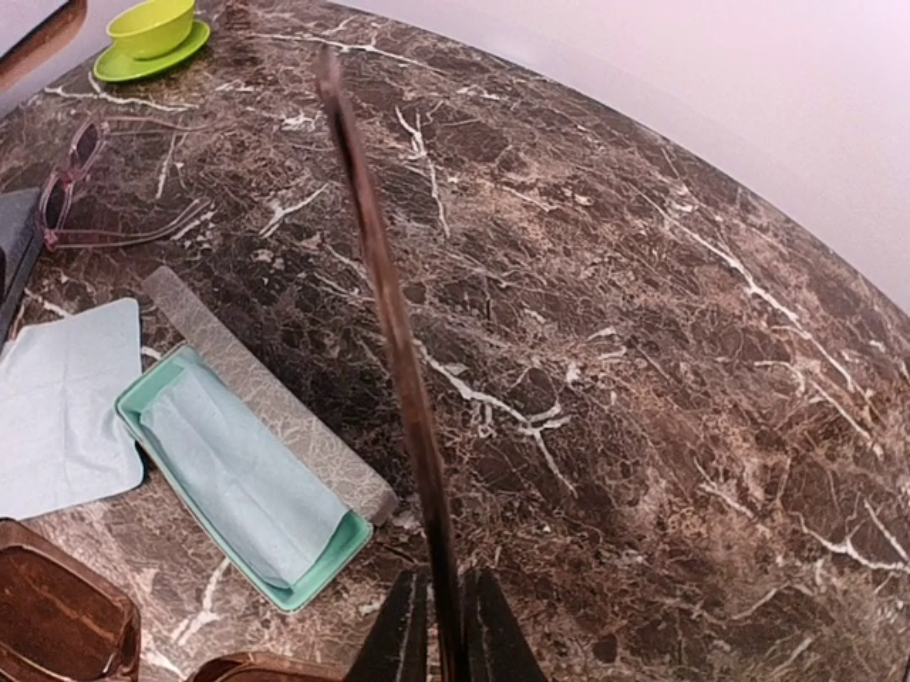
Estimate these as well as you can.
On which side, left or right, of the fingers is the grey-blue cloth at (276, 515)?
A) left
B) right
A
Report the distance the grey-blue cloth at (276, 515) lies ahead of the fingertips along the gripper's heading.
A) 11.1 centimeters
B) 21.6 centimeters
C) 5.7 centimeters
A
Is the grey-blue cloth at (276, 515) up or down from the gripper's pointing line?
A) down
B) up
A
